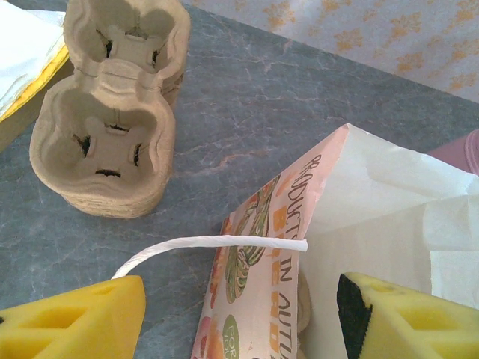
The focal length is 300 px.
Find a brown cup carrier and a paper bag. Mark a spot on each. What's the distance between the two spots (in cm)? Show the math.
Brown cup carrier: at (102, 143), depth ~ 27.6 cm
Paper bag: at (382, 209), depth ~ 25.0 cm
Difference across the image ~ 25.8 cm
Depth difference = 27.6 - 25.0 = 2.6 cm
Straight-line distance = sqrt(difference across the image**2 + depth difference**2) = sqrt(25.8**2 + 2.6**2) = 25.9 cm
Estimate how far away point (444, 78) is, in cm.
61.9
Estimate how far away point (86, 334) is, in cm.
6.3
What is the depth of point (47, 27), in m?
0.326
